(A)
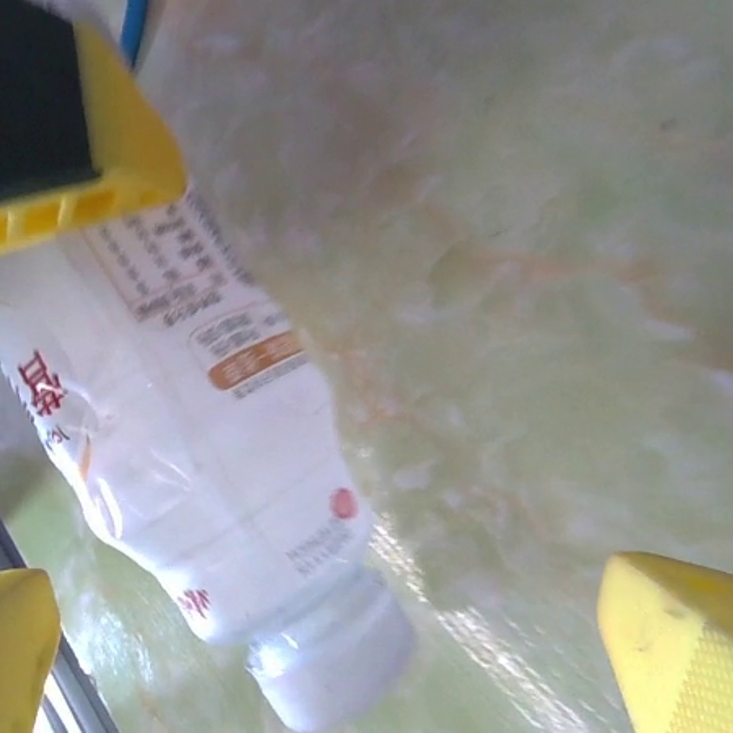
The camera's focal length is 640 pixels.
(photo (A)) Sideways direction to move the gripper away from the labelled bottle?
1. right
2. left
1

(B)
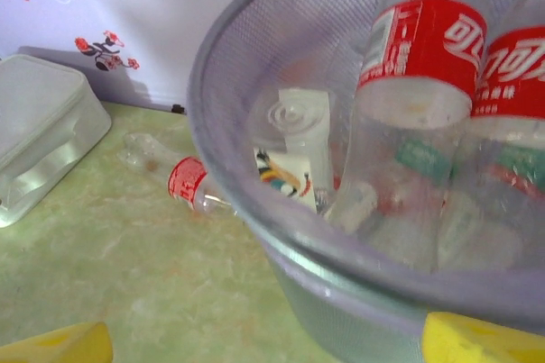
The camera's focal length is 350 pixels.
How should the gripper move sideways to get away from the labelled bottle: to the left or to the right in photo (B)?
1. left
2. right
1

